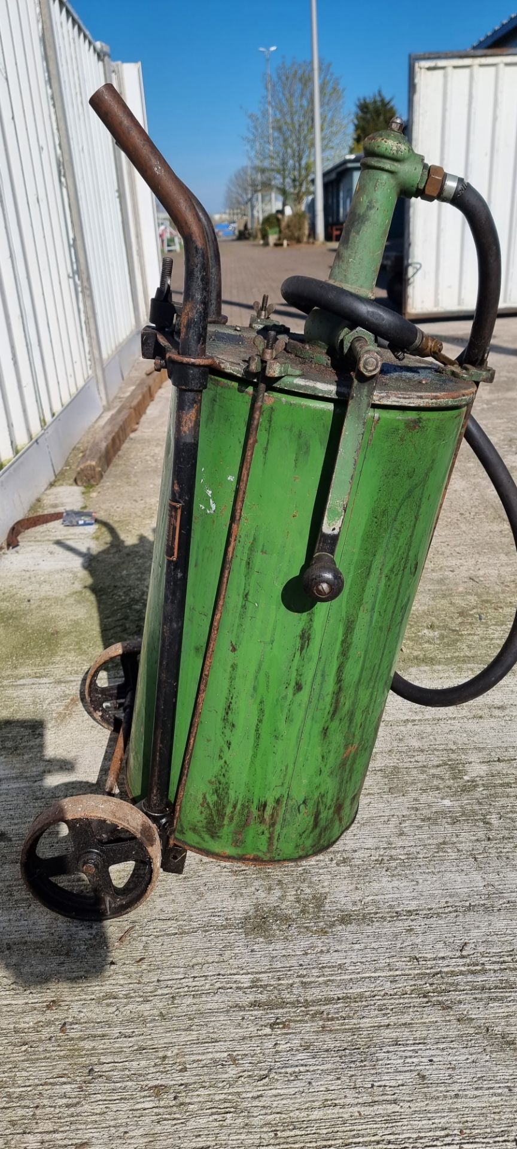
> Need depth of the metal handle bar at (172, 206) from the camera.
40.4 in.
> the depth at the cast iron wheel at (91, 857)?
50.6 in.
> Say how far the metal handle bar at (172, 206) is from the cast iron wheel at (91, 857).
34.5 in.
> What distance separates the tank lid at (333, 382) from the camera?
41.1 in.
